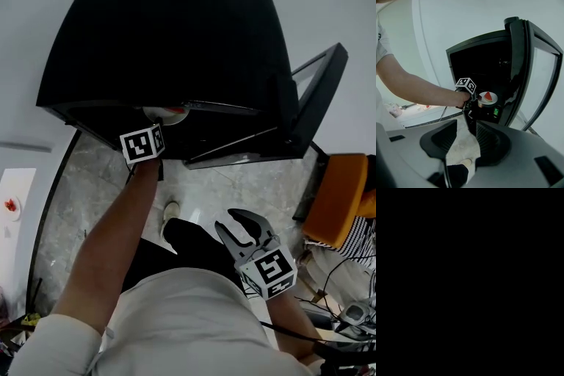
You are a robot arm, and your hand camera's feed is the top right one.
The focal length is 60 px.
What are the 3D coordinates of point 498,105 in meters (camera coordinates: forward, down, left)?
(0.505, 0.096, -0.242)

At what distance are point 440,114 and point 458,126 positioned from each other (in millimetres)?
389

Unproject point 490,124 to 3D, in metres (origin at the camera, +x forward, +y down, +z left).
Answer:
(0.081, 0.043, -0.029)

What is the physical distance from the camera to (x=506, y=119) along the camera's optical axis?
197mm

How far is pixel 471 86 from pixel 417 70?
2.976ft

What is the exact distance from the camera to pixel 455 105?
28.7 centimetres

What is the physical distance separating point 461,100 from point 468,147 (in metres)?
0.846

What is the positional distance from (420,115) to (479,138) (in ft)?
4.060

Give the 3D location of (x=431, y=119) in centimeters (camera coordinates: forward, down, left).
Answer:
(101.0, 49.5, 72.0)

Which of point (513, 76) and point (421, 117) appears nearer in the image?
point (513, 76)

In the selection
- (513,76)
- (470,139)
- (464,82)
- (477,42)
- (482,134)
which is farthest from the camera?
(470,139)

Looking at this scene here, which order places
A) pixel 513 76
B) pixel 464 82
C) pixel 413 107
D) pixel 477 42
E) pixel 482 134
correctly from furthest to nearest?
pixel 413 107 → pixel 464 82 → pixel 477 42 → pixel 513 76 → pixel 482 134

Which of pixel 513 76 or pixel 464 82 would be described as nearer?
pixel 513 76

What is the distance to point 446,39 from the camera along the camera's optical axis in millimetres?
538

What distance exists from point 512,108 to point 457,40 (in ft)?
2.786

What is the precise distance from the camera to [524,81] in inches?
4.34

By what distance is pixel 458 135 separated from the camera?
0.881m

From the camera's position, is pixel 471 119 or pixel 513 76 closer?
pixel 513 76

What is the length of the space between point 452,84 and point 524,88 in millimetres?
819

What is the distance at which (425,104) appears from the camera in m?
0.207

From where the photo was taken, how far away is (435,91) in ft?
0.692

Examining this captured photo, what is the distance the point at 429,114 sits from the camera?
940mm

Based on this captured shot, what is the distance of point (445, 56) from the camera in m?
0.636
